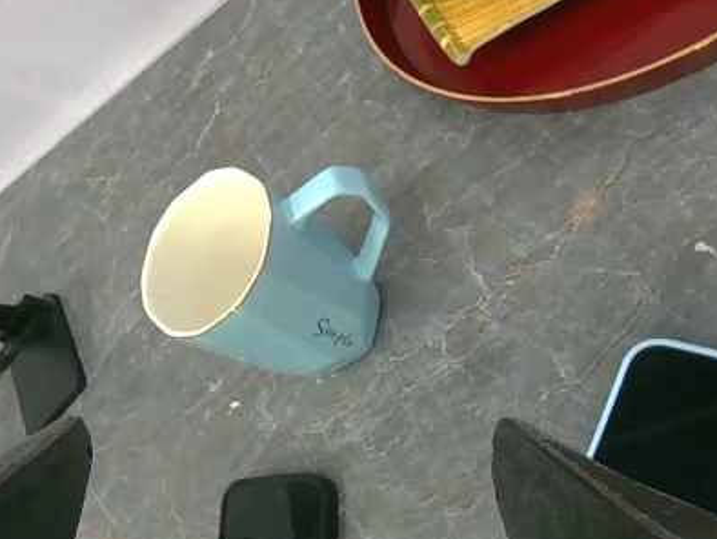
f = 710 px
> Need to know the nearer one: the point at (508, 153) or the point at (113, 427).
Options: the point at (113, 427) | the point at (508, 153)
the point at (508, 153)
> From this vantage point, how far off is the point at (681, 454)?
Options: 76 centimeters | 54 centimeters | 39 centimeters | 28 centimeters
28 centimeters
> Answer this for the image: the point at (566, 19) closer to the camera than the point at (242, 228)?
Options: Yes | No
No
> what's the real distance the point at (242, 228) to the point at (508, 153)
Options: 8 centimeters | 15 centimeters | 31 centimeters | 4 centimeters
15 centimeters
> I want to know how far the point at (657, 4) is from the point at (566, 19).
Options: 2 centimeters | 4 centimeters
4 centimeters
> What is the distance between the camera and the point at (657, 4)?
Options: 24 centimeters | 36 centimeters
36 centimeters
